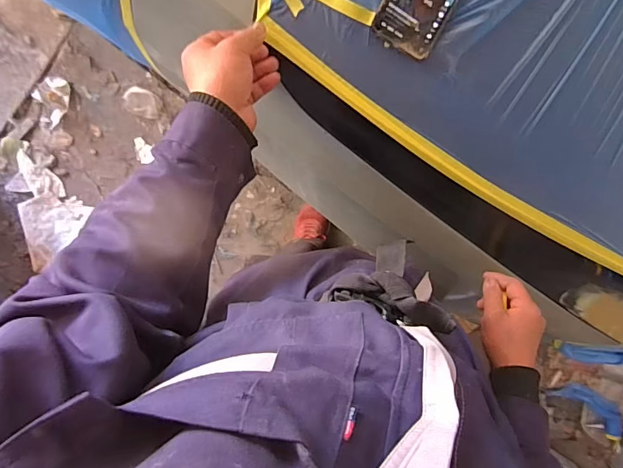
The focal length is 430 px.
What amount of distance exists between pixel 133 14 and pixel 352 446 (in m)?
0.63

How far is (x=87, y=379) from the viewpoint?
10.50 inches

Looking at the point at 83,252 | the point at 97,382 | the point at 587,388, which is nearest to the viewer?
the point at 97,382

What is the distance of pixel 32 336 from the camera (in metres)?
0.27

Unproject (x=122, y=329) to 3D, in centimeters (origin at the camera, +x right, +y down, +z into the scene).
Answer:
(-12.1, 6.4, 29.9)

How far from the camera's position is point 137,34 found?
2.129 ft

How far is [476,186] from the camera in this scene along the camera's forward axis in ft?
1.91

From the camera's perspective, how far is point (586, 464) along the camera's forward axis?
1449mm

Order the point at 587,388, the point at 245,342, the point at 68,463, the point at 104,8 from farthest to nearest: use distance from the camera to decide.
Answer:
the point at 587,388 → the point at 104,8 → the point at 245,342 → the point at 68,463

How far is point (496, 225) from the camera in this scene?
0.70 m

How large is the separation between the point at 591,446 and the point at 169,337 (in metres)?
1.72

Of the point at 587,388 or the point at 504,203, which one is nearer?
the point at 504,203

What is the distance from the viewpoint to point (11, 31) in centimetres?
149.4

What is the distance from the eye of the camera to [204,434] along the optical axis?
184mm

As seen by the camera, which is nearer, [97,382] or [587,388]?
[97,382]

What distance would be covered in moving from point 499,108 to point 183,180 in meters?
0.40

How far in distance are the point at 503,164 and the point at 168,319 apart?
45.7cm

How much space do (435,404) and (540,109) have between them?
461 mm

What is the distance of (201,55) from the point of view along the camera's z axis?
1.553 ft

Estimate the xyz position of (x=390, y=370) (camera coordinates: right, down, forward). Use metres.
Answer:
(0.052, 0.088, 0.270)

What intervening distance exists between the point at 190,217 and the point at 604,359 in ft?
2.73

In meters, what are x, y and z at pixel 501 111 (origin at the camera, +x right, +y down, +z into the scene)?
(0.251, -0.159, 0.549)

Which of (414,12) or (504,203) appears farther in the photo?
(504,203)
